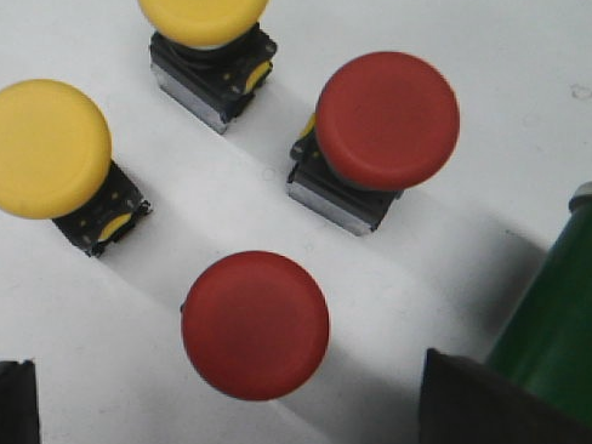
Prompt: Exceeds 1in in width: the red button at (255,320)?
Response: Yes

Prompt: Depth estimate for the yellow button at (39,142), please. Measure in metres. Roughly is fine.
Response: 0.16m

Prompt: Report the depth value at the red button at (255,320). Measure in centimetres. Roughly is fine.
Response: 15cm

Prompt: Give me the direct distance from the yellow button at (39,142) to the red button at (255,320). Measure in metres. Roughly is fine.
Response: 0.07m

